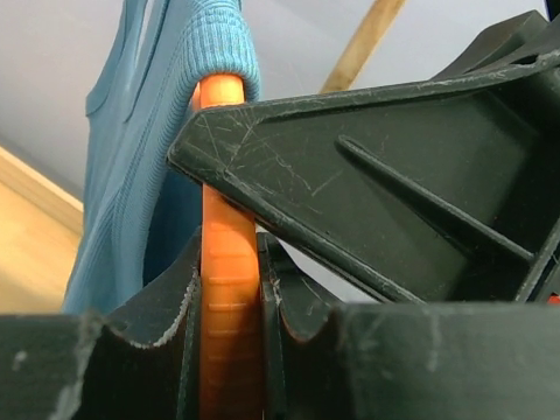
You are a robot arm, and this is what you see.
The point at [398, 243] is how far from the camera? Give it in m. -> Roughly 0.103 metres.
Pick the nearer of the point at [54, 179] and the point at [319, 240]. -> That's the point at [319, 240].
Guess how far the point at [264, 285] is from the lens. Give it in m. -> Somewhere near 0.103 metres.
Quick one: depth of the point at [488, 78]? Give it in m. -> The camera is 0.101 metres from the point at [488, 78].
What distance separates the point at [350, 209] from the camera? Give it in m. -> The point at [350, 209] sits about 0.100 metres away.
